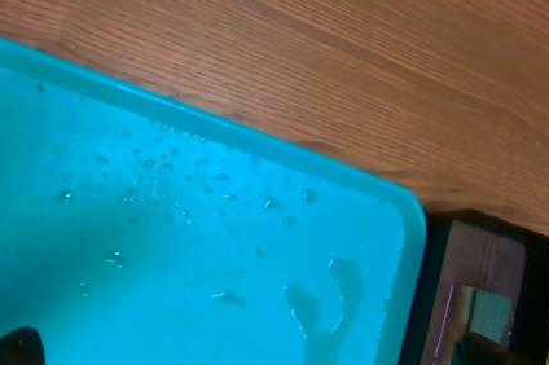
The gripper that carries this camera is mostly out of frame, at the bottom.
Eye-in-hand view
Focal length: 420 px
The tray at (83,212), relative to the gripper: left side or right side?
Left
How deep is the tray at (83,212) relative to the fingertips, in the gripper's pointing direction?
179 millimeters
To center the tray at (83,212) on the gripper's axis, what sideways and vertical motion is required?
110 millimeters left, 59 millimeters down
